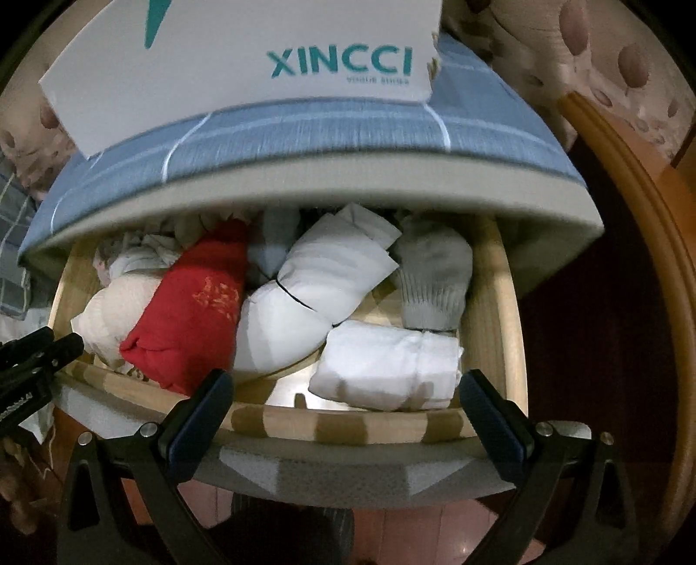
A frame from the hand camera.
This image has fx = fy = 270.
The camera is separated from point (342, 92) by 10.6 cm.
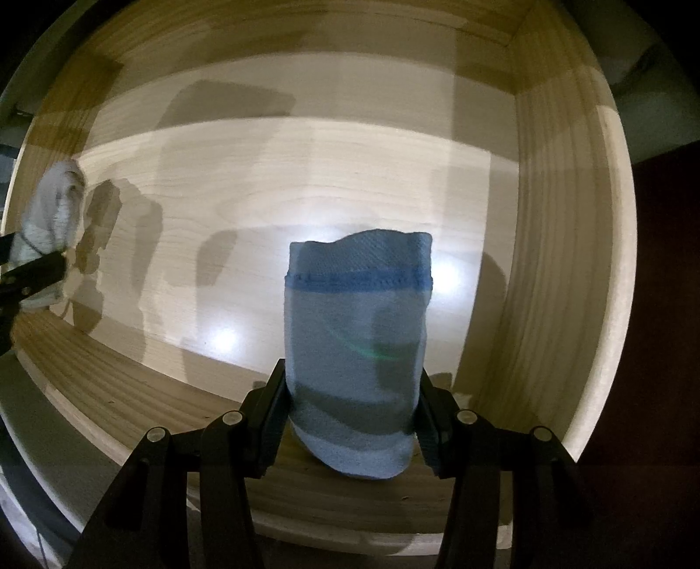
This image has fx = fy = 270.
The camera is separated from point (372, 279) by 7.0 cm.
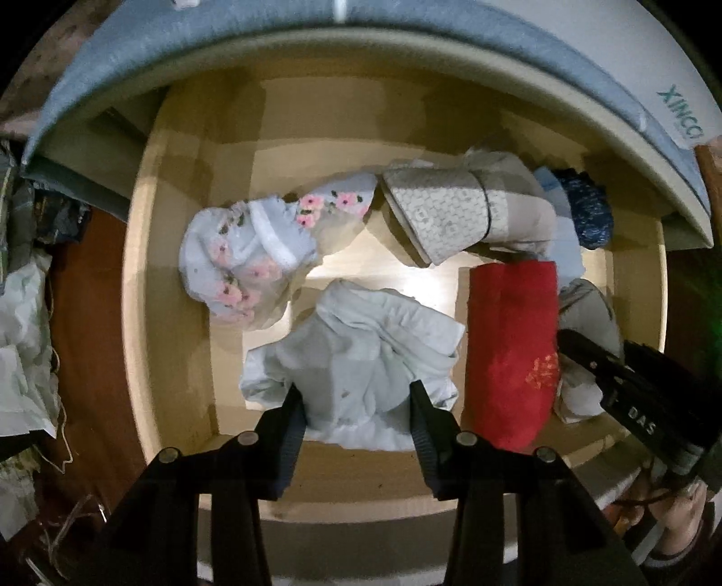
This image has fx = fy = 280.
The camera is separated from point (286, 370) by 11.4 cm.
